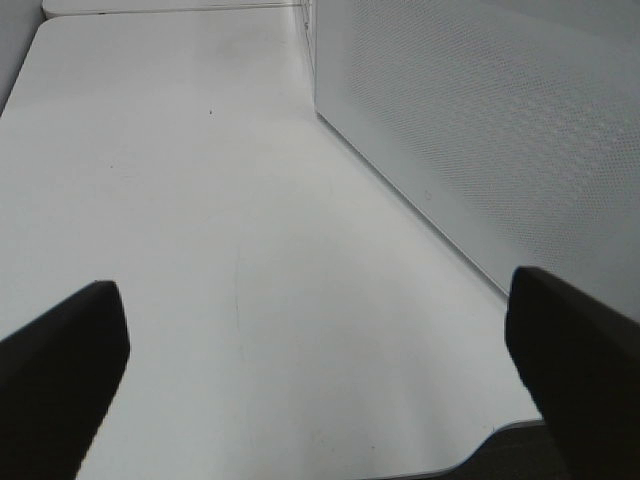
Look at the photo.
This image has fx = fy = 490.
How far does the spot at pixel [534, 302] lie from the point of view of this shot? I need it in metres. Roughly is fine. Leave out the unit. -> 0.11
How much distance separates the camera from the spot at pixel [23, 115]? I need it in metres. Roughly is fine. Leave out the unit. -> 0.54
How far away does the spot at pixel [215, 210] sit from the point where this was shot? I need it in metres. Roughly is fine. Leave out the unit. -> 0.46
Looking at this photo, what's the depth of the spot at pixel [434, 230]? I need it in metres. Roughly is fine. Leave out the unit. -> 0.46
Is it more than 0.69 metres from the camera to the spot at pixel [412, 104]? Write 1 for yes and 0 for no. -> 0
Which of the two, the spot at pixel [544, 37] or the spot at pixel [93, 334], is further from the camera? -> spot at pixel [544, 37]
